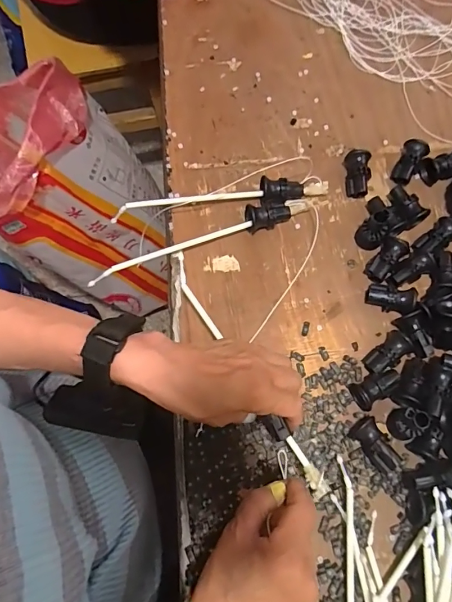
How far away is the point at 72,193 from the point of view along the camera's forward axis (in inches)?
28.03

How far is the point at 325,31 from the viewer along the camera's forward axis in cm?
54.6

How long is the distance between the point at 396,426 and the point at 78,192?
1.981 ft

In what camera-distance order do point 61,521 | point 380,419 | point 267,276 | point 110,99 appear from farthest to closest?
point 110,99, point 267,276, point 380,419, point 61,521

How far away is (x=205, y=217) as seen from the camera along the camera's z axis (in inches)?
18.51

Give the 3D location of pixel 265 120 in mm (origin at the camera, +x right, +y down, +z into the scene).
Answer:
(49, -215, 505)

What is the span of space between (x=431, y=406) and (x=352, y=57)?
43.6 centimetres

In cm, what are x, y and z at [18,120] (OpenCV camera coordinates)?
(-36.8, -32.4, 79.9)

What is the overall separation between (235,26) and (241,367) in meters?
0.47

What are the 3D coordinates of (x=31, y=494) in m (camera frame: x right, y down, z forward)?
(-0.107, 0.107, 0.239)

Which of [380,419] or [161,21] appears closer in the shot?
[380,419]

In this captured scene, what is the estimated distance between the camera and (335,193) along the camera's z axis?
476 millimetres

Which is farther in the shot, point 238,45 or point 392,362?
point 238,45

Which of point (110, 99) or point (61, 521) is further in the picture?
point (110, 99)

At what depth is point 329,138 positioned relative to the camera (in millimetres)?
499

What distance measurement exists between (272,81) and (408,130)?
177mm

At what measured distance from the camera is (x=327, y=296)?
0.44 m

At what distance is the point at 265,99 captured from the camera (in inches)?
20.26

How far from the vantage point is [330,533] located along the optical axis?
366 mm

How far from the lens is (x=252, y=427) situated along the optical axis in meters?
0.39

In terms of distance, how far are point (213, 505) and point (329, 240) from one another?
293 millimetres

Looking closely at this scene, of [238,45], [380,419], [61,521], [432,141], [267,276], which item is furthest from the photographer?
[238,45]

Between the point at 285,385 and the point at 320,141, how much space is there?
308mm
